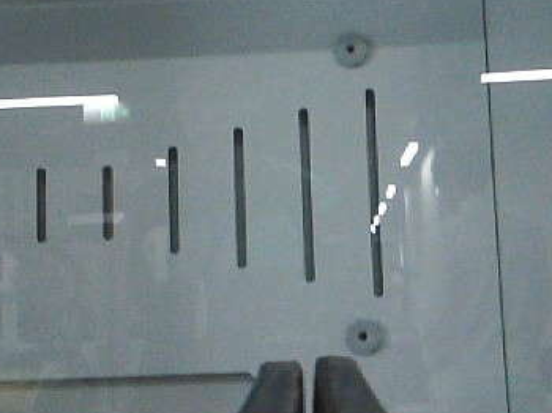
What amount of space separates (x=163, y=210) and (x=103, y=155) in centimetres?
11.7

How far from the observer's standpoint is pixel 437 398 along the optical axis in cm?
105.1

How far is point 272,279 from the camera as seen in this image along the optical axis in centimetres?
107.9

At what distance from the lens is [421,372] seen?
105.5 cm

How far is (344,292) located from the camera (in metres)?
1.070

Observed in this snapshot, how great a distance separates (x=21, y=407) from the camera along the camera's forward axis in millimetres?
1090

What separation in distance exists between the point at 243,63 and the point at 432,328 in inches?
18.16

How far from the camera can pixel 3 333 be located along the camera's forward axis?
108.5 centimetres

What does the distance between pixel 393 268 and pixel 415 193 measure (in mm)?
111

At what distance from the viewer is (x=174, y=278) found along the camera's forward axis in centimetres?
108.5

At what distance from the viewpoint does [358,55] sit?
112.5 cm

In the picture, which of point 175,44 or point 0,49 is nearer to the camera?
point 0,49

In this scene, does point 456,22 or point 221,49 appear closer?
point 456,22

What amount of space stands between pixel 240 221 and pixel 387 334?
0.258 metres

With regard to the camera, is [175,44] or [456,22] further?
[175,44]

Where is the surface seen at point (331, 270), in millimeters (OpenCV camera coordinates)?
(79, 89, 1075)

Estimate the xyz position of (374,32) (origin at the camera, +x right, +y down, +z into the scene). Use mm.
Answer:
(144, -252, 1126)

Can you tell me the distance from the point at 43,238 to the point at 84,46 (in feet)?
0.907

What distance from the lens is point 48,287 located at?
3.573 feet

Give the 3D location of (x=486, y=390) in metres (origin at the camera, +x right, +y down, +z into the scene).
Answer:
(0.287, 0.250, 1.046)

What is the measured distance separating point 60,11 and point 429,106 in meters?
0.511
